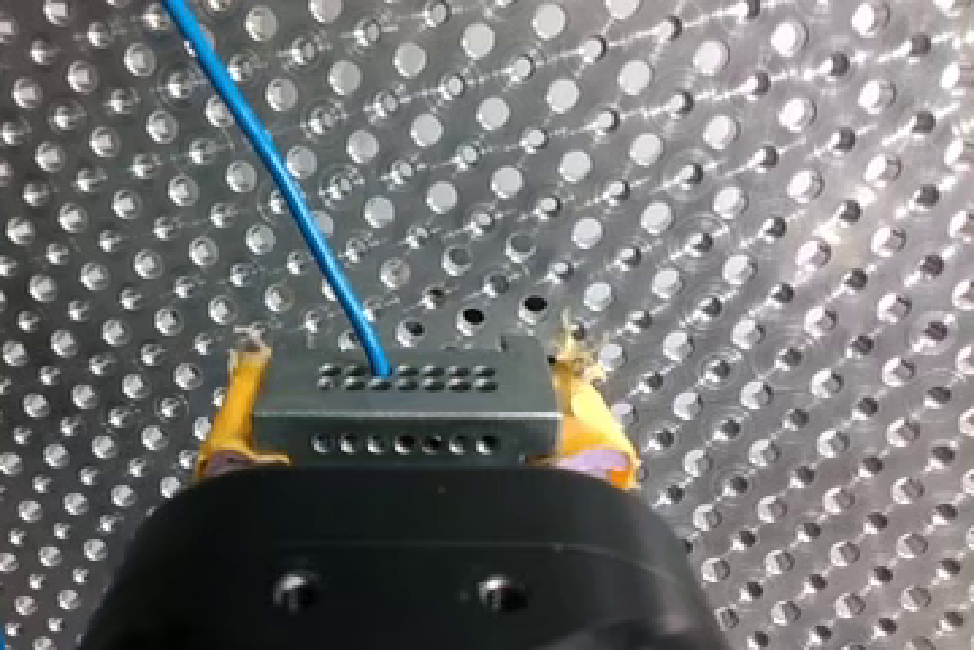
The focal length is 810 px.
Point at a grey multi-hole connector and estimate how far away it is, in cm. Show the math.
Pixel: (464, 404)
Edge pixels: (258, 400), (555, 400)
Size in pixels = 555 − 258 = 297 px
Physical size ≈ 4.3 cm
Depth = focal length × physical size / size in pixels = 810 × 4.3 / 297 = 11.7 cm
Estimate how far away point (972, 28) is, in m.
0.207
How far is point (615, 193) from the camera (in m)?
0.237
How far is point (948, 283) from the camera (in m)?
0.228
